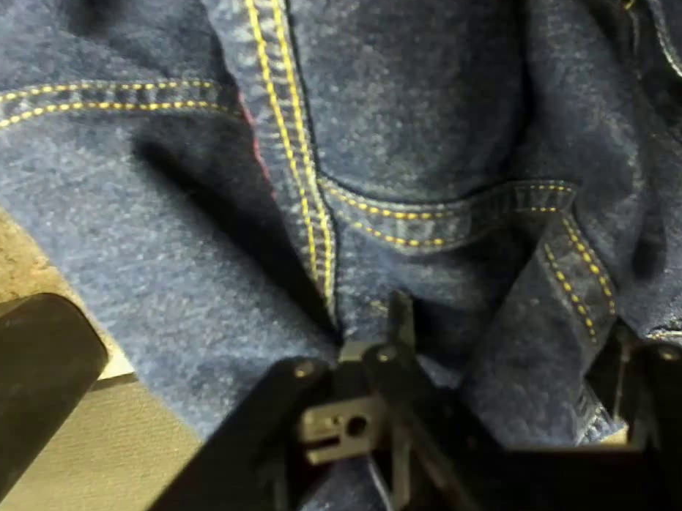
Tell me how far into the scene the black armrest at (9, 401) sits, measured from the camera.
Options: 91 cm | 131 cm
91 cm
depth check: the point at (350, 93) vs the point at (174, 225), which is farther
Options: the point at (350, 93) | the point at (174, 225)
the point at (174, 225)
What is the Euclidean distance between the point at (468, 51) and the point at (611, 279)?
Options: 11 cm | 17 cm | 7 cm | 26 cm
7 cm
Can you tell if the jacket at (411, 100) is more than 5.2 cm away from the camera?
Options: Yes | No
Yes
The jacket at (411, 100) and the black armrest at (9, 401): distance?
Options: 399 cm | 50 cm | 100 cm | 200 cm
100 cm
What's the depth of the point at (288, 226) in this frame?
Options: 8 cm | 15 cm
15 cm
Could you check which is nearer to the camera, the point at (480, 481) or the point at (468, 51)?
Options: the point at (480, 481) | the point at (468, 51)
the point at (480, 481)
